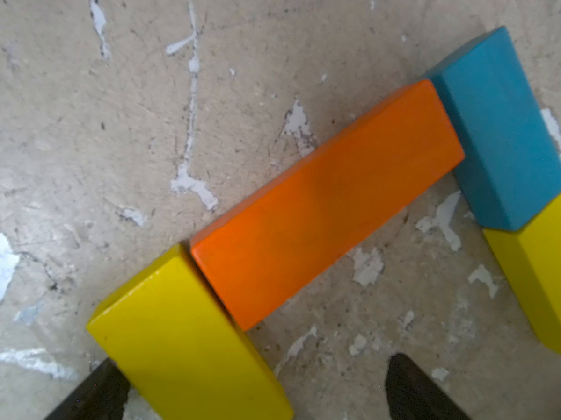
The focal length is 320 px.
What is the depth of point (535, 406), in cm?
13.8
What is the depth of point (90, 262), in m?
0.095
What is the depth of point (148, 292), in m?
0.085
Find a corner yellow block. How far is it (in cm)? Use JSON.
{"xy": [190, 352], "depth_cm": 8.8}
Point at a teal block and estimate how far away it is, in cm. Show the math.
Pixel: (499, 132)
Opposite edges: (459, 51), (530, 219)
Span in the image = sqrt((530 - 459)^2 + (219 - 51)^2) = 182 px
Physical span ≈ 6.1 cm
Depth = focal length * physical span / span in the image = 320 * 6.1 / 182 = 10.7 cm
